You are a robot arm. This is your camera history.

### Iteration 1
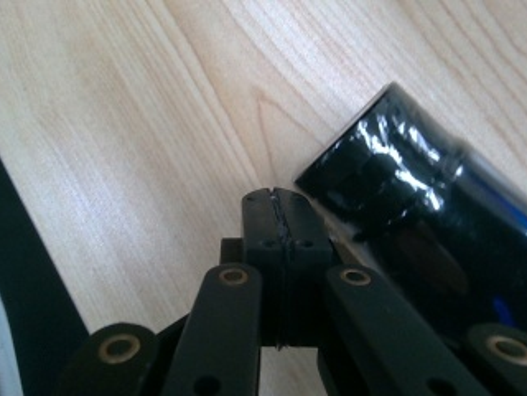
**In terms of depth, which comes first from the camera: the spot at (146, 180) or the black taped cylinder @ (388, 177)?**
the black taped cylinder @ (388, 177)

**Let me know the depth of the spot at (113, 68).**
13.5 centimeters

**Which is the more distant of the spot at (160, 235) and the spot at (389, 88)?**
the spot at (160, 235)

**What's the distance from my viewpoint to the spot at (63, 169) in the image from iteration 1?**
13.6 centimeters


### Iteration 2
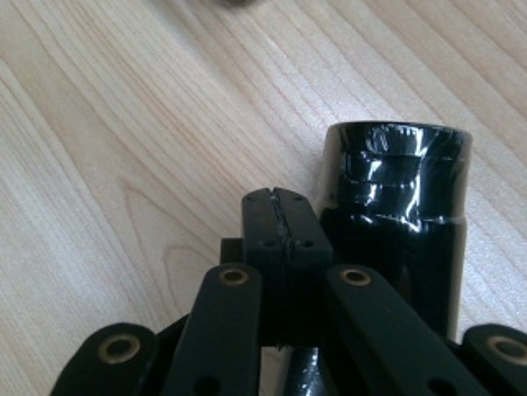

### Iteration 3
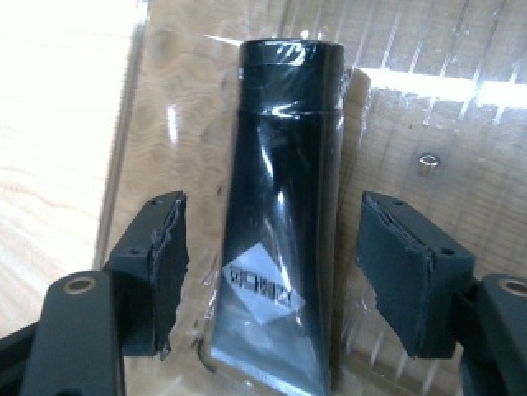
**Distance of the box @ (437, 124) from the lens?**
13.3 centimeters

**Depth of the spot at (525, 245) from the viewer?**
12.5 centimeters

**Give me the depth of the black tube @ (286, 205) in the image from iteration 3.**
12.7 centimeters

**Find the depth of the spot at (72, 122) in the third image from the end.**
13.6 centimeters

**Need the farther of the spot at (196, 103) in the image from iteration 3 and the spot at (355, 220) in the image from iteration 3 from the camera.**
the spot at (196, 103) in the image from iteration 3

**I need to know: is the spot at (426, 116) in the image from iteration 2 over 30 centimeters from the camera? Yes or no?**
no

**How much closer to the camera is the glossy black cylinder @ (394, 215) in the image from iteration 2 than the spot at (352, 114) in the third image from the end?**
4.4 centimeters

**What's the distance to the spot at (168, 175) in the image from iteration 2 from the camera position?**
13.3 centimeters

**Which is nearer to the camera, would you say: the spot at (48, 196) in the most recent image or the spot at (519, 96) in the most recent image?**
the spot at (519, 96) in the most recent image

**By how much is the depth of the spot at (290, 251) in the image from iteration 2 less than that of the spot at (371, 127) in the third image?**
6.6 centimeters

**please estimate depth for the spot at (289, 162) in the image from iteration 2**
12.9 centimeters

